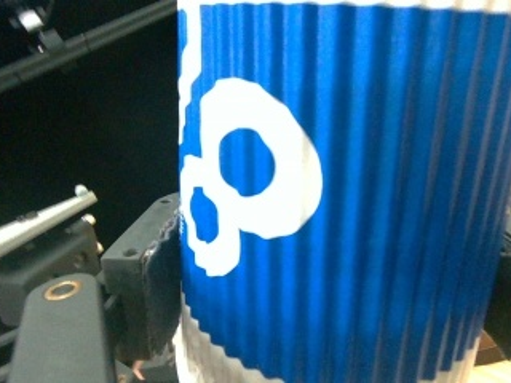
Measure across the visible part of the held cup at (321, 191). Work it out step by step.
Real size ≈ 5.7 cm
Endpoints: (181, 191), (510, 191)
Size in the image = 510 - 181 = 329 px
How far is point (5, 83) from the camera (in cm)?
83.6
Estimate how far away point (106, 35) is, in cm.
95.1
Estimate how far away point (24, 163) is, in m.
0.913
